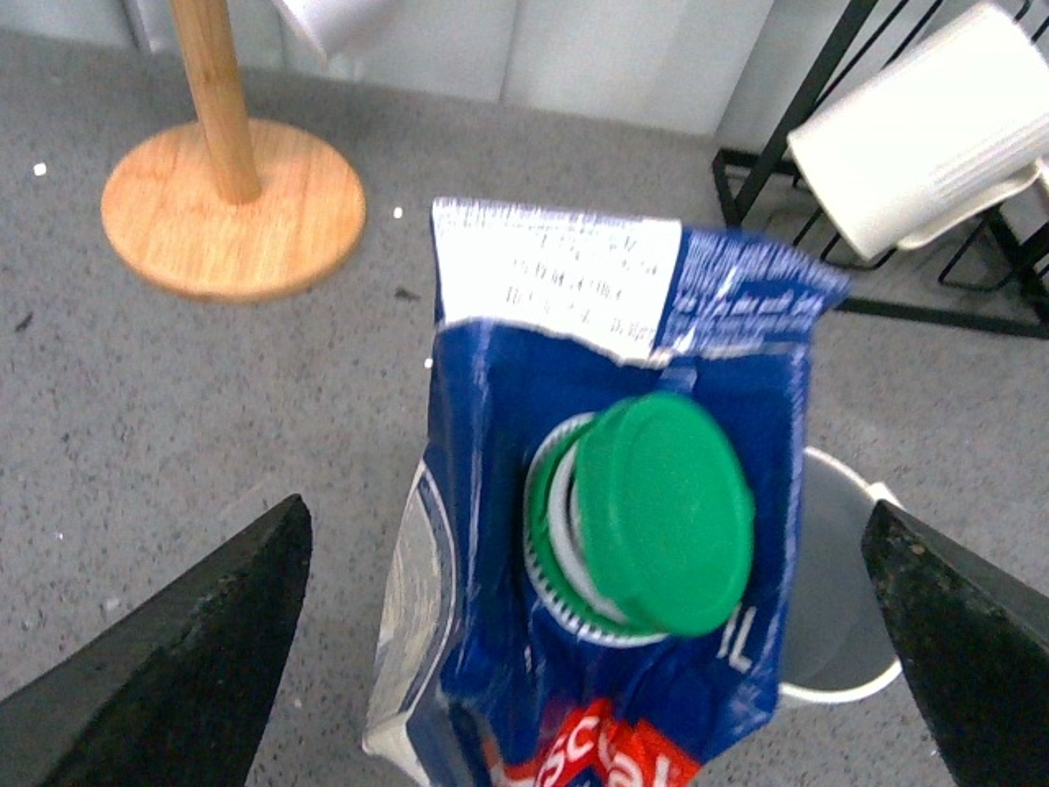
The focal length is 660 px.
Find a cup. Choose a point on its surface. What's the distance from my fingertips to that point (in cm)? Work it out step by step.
Where the fingertips would meet: pixel (590, 523), depth: about 10.2 cm
Cup: pixel (941, 138), depth: about 30.2 cm
Forward = object depth - fingertip depth = 30.2 - 10.2 = 20.0 cm
Right of the fingertips: about 18.4 cm
Down from the fingertips: about -14.2 cm
Distance = sqrt(forward^2 + right^2 + down^2) = sqrt(20.0^2 + 18.4^2 + (-14.2)^2) = 30.7 cm
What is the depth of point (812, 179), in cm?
33.4
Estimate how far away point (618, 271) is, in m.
0.094
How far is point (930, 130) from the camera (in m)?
0.303
